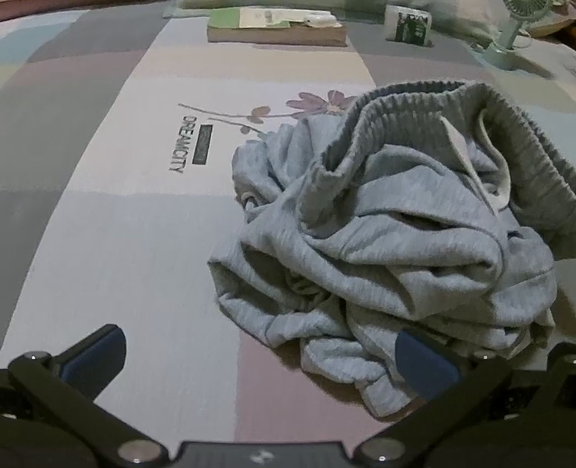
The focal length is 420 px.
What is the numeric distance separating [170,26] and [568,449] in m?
0.827

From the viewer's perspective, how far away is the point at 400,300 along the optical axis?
8.66 inches

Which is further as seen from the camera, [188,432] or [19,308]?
[19,308]

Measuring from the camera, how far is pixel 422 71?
0.606 metres

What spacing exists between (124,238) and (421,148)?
9.46 inches

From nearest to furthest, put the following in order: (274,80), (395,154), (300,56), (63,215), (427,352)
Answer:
(427,352) → (395,154) → (63,215) → (274,80) → (300,56)

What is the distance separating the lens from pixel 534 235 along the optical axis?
249mm

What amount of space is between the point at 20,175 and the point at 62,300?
18.8 cm

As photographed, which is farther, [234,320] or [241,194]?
[241,194]

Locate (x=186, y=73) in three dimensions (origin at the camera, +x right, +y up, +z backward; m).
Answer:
(-0.141, 0.228, -0.545)

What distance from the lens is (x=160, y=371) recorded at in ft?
0.816

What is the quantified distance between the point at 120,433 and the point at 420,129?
259 mm

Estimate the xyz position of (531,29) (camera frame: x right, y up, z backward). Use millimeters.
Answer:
(673, 549, -886)

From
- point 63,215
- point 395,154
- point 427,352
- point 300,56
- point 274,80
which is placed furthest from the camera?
point 300,56

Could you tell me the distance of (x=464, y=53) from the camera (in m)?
0.696

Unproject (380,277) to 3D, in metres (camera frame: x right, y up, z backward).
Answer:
(0.052, -0.024, -0.228)

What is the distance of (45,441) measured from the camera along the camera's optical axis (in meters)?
0.055

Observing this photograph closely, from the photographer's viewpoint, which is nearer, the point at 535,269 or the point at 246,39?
the point at 535,269

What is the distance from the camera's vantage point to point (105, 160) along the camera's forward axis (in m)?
0.394

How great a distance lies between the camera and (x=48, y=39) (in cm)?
68.0

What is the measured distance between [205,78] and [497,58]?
0.548m

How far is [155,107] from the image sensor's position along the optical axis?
0.474 metres

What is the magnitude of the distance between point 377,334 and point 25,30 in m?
0.996
